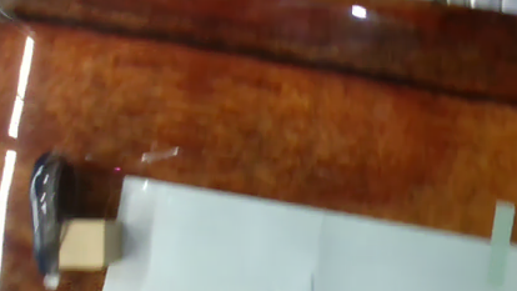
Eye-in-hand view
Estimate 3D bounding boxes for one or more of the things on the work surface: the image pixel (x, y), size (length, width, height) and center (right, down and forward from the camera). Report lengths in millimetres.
wooden block: [86, 244], [34, 33, 31], [-112, 69, 413] mm

